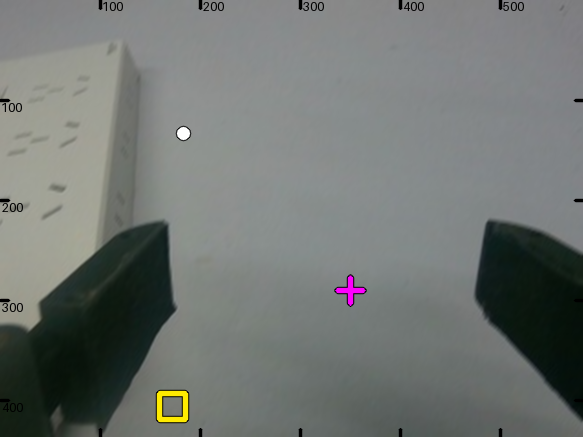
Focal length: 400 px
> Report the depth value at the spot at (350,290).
151 mm
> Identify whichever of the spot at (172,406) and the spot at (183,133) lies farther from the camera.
the spot at (183,133)
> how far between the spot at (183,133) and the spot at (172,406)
144 mm
